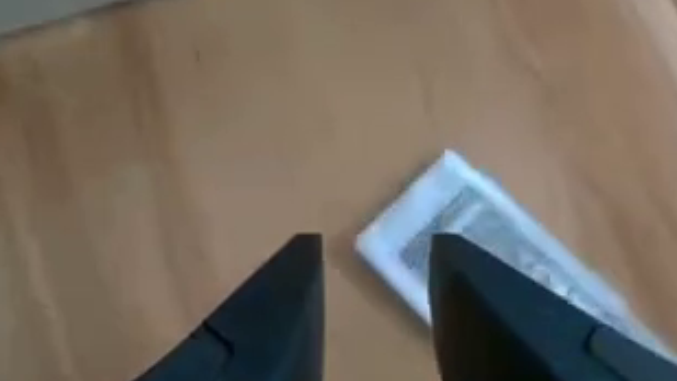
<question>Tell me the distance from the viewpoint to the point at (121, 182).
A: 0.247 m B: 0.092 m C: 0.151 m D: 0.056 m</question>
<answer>C</answer>
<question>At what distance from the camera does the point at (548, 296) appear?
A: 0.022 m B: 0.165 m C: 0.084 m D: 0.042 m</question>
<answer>C</answer>
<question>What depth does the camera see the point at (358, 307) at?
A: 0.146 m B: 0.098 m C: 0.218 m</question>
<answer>A</answer>
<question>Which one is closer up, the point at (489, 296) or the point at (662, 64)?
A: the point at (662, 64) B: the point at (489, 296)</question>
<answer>B</answer>
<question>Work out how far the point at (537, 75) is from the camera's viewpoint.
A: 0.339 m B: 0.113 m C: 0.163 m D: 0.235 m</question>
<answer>C</answer>
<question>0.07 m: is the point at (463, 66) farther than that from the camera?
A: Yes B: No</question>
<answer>A</answer>
